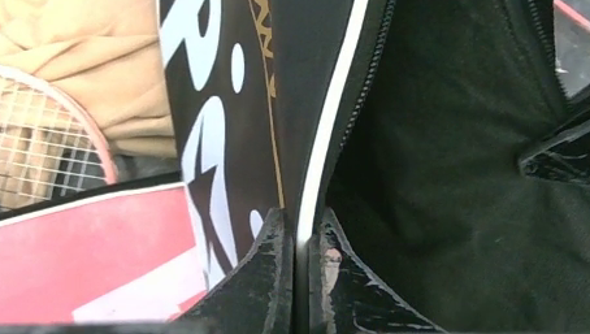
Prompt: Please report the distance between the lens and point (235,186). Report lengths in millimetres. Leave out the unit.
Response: 189

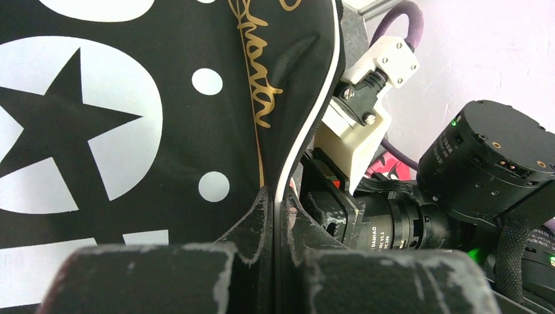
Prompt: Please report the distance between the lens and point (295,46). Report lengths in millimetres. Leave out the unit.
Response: 157

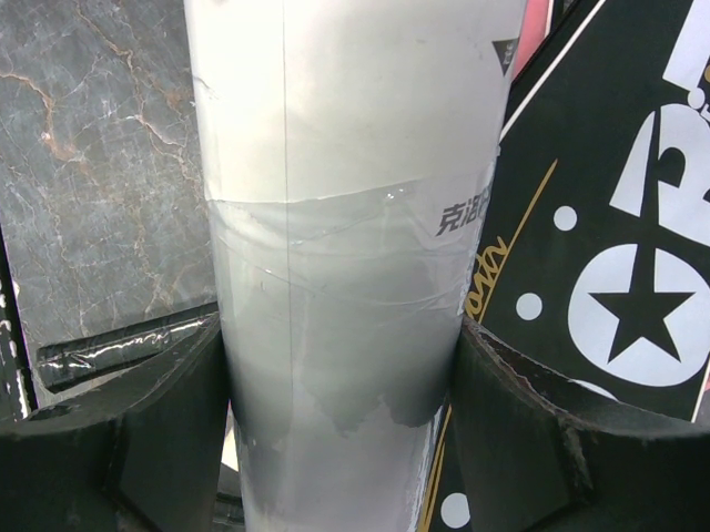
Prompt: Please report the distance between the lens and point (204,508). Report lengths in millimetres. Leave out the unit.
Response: 107

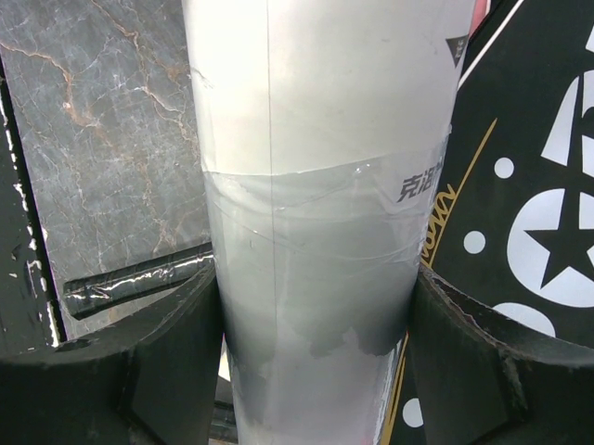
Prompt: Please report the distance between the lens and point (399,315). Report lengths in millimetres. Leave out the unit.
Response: 118

